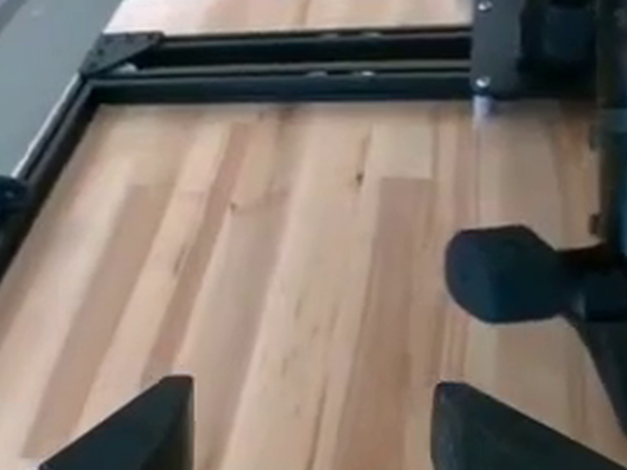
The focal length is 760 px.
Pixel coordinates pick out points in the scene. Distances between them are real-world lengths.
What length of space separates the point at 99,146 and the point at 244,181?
0.135m

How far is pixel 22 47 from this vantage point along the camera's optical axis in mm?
2624

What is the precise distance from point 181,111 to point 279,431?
12.43 inches

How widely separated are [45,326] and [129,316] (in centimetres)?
5.5

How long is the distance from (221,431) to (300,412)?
0.143 ft

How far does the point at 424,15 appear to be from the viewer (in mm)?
659

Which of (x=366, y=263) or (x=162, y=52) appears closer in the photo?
(x=366, y=263)

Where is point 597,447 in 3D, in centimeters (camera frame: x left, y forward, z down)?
(-13.6, 36.9, 10.3)

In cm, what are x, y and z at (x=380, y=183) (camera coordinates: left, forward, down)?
(-4.4, 52.5, -3.4)

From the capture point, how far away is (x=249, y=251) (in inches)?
19.37

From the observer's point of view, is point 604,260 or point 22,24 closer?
point 604,260

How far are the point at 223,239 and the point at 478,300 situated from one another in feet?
0.686

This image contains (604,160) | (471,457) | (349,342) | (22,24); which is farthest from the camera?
(22,24)

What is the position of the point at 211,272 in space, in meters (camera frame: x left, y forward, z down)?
(0.066, 0.481, 0.024)

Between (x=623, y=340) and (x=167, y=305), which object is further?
(x=167, y=305)

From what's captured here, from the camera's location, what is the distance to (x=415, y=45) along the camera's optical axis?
2.006 feet

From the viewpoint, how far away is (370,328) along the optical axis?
0.436m

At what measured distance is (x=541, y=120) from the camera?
0.552 metres

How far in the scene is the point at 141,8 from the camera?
73.6 centimetres

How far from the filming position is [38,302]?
0.479m

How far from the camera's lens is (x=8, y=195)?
0.520 m

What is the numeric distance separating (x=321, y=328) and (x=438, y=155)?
0.167 meters

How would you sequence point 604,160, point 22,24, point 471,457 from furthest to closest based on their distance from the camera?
1. point 22,24
2. point 604,160
3. point 471,457
